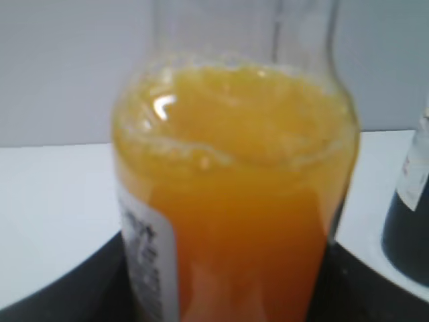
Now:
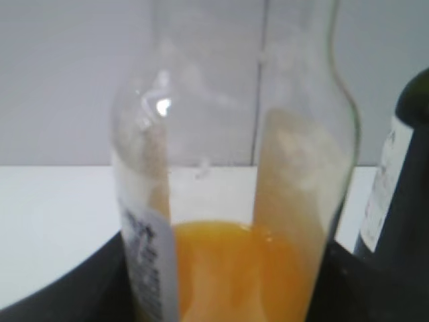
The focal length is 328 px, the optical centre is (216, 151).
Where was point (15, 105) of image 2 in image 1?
[23, 63]
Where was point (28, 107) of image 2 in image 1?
[37, 65]
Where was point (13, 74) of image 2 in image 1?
[20, 27]
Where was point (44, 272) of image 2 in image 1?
[68, 237]
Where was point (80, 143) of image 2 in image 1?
[95, 105]
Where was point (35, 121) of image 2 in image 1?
[45, 81]
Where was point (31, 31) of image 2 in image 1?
out of view
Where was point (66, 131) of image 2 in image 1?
[79, 92]
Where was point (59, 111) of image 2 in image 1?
[71, 68]
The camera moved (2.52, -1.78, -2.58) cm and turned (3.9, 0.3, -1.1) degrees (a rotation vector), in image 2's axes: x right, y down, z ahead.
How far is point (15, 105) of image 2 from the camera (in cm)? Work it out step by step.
Match in image 1: (23, 63)
Lens distortion: small
Without the rotation = (23, 63) rotated by (-3.9, -0.3, 1.1) degrees = (25, 83)
Parallax in y = 83 − 105 = -22 px
Pixels from centre = 83 − 151 = -68 px
Depth = (focal length × move down − pixels from centre × move ahead) ÷ parallax = (328 × (-1.78) − (-68) × (-2.58)) ÷ (-22) = (-583.84 − 175.44) ÷ (-22) = -759.28 ÷ (-22) = 34.5 cm
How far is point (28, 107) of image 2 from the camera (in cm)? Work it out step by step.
Match in image 1: (37, 65)
Lens distortion: small
Without the rotation = (37, 65) rotated by (-3.9, -0.3, 1.1) degrees = (39, 85)
Parallax in y = 85 − 107 = -22 px
Pixels from centre = 85 − 151 = -66 px
Depth = (focal length × move down − pixels from centre × move ahead) ÷ parallax = (328 × (-1.78) − (-66) × (-2.58)) ÷ (-22) = (-583.84 − 170.28) ÷ (-22) = -754.12 ÷ (-22) = 34.3 cm
